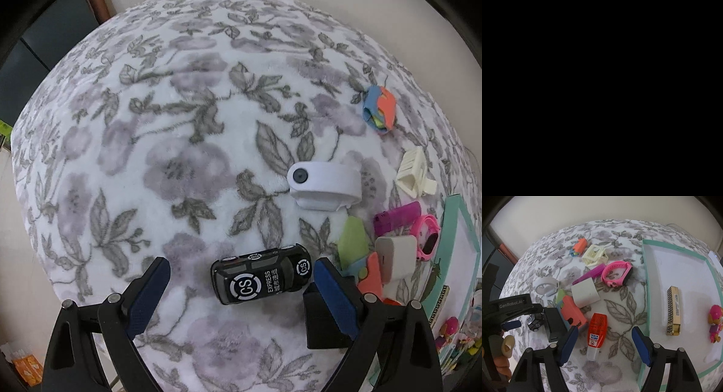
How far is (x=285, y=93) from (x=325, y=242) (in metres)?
0.146

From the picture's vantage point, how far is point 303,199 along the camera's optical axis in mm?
136

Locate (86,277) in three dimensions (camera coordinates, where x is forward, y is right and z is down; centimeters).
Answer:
(12.3, -15.2, 7.6)

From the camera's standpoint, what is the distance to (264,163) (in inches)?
5.84

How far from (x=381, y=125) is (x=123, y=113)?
0.279 metres

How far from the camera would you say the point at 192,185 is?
0.143m

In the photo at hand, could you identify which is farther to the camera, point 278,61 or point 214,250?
point 278,61

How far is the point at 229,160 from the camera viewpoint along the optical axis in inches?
5.82

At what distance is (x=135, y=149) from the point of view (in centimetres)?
14.8

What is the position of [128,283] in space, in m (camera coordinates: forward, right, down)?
(0.126, -0.097, 0.072)

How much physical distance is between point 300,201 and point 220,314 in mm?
109

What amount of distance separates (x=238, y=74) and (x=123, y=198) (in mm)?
165

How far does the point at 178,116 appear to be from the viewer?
0.155 meters

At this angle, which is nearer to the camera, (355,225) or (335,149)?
(355,225)

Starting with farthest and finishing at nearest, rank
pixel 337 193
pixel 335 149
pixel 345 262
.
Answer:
1. pixel 335 149
2. pixel 345 262
3. pixel 337 193

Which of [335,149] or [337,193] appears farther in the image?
[335,149]

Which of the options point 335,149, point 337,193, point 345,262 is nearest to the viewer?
point 337,193

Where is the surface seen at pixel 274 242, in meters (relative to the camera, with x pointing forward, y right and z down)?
(0.137, 0.026, 0.035)

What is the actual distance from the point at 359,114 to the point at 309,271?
17.5 centimetres

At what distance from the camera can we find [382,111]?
0.148 metres

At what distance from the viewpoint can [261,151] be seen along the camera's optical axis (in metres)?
0.150

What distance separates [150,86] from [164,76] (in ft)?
0.065

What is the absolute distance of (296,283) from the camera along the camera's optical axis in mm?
115
